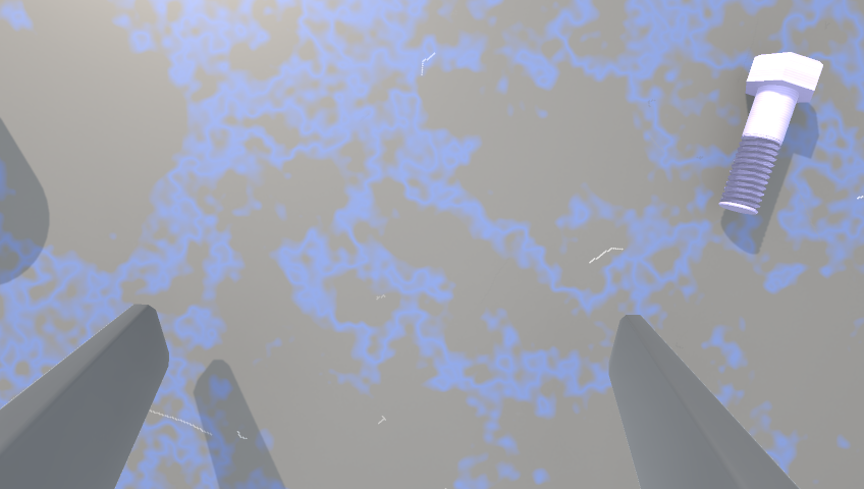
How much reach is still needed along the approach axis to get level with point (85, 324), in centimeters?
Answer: 1
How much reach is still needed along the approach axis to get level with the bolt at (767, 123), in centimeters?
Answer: 2
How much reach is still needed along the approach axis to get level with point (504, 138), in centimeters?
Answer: 3
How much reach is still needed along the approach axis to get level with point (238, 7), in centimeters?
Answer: 4
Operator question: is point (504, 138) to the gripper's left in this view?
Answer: No.
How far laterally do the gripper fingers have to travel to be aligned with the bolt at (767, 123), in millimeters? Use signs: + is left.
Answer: -79
